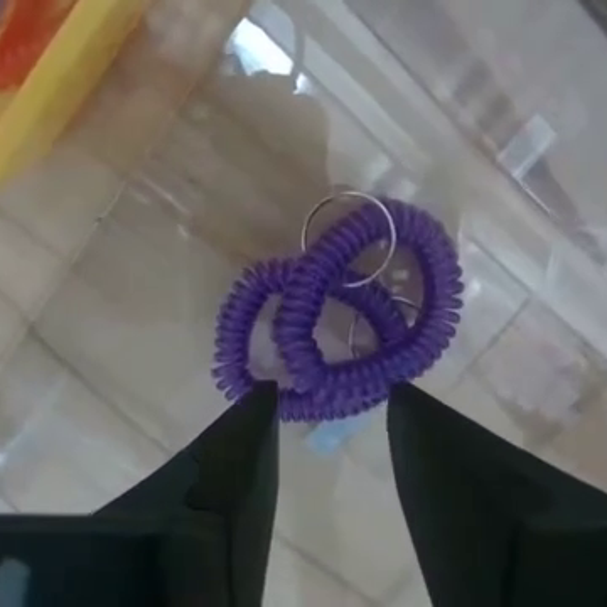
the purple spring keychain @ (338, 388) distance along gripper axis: 1 inch
